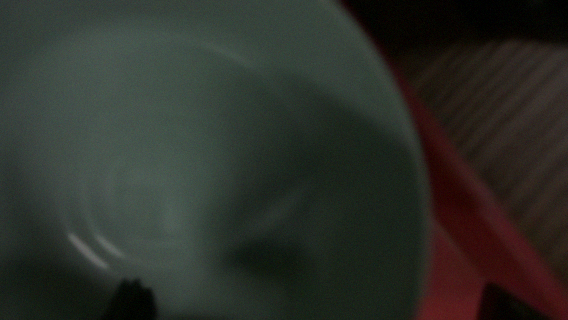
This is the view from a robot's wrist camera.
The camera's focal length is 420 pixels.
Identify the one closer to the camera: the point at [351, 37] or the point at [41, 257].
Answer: the point at [351, 37]
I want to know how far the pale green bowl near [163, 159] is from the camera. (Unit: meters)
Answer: 0.122 metres
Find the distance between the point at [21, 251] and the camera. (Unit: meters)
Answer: 0.129 metres
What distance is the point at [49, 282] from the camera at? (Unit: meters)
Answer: 0.131 metres
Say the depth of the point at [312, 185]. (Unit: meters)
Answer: 0.119 metres
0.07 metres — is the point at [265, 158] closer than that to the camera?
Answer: no
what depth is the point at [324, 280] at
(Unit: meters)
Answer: 0.111 metres
